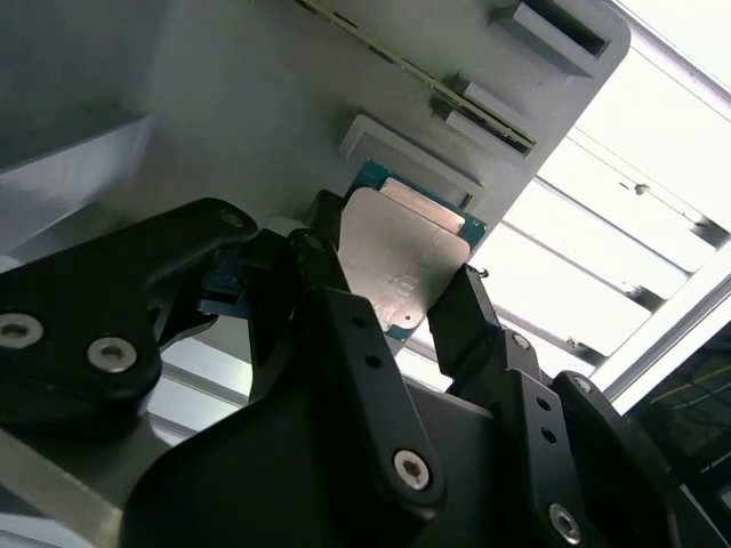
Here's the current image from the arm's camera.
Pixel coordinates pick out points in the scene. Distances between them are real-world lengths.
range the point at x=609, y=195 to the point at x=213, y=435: 0.192 m
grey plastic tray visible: yes
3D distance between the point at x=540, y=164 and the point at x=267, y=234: 0.121 m
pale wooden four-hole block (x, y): no pale wooden four-hole block in this image
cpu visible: yes
